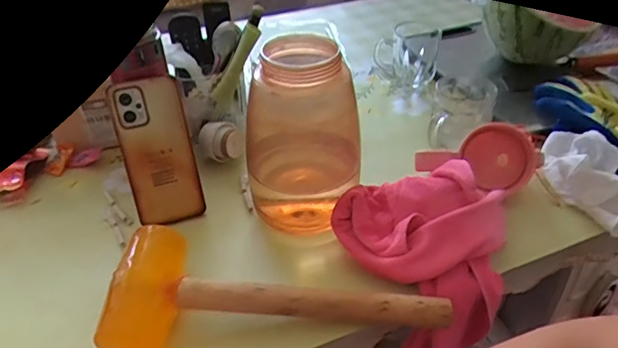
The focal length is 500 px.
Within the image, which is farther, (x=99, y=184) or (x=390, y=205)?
(x=99, y=184)

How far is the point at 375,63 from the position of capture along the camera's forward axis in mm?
847

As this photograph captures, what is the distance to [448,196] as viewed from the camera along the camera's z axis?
1.643 ft

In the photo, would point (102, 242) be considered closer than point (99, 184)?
Yes

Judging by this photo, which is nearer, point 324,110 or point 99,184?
point 324,110

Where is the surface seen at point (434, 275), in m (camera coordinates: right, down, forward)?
(0.120, 0.098, 0.477)

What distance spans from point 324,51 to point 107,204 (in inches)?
12.64

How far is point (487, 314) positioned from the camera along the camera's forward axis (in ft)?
1.632

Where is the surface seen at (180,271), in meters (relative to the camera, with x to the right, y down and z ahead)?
(-0.121, 0.092, 0.465)

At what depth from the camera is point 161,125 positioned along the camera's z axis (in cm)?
55.5

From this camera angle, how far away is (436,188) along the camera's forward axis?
0.504 meters

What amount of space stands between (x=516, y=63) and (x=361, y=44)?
0.869ft

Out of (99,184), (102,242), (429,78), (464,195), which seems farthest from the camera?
(429,78)

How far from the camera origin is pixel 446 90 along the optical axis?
68.8cm

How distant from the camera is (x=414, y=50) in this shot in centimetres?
85.2

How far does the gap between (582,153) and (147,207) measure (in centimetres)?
50.9

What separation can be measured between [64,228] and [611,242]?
0.639 meters

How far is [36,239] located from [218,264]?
0.210m

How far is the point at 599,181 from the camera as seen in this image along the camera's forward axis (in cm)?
58.1

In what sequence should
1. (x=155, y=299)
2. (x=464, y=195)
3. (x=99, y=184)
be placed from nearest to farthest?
(x=155, y=299), (x=464, y=195), (x=99, y=184)

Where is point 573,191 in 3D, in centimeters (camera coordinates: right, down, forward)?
(31.4, 2.0, 59.0)

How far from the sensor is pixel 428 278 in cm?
47.8

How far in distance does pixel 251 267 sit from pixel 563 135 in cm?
43.5
